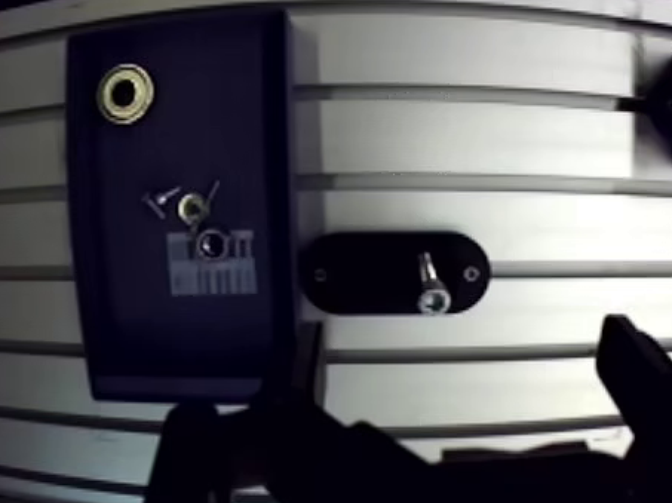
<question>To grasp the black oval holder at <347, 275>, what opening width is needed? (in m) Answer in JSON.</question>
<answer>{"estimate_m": 0.046}</answer>
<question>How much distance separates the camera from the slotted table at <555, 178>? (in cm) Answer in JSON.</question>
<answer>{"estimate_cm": 31.7}</answer>
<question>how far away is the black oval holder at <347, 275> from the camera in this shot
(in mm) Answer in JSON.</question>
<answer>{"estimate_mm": 306}</answer>
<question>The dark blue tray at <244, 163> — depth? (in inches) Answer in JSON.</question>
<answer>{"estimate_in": 11.9}</answer>
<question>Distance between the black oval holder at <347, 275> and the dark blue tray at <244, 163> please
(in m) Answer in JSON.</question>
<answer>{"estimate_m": 0.083}</answer>
